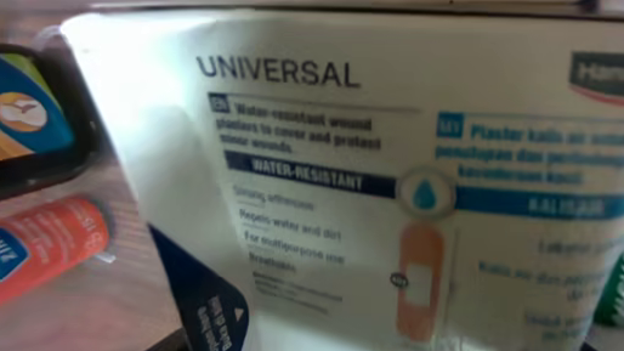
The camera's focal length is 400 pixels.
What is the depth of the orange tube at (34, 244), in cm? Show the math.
Actual size: about 2.7 cm
Opposite edges: (18, 213), (52, 278)
Size in pixels = sqrt((52 - 18)^2 + (278 - 213)^2) = 73 px
Distance from the camera = focal length * actual size / size in pixels = 400 * 2.7 / 73 = 14.8 cm
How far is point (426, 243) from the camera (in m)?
0.061
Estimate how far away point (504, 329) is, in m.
0.064
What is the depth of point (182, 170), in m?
0.065
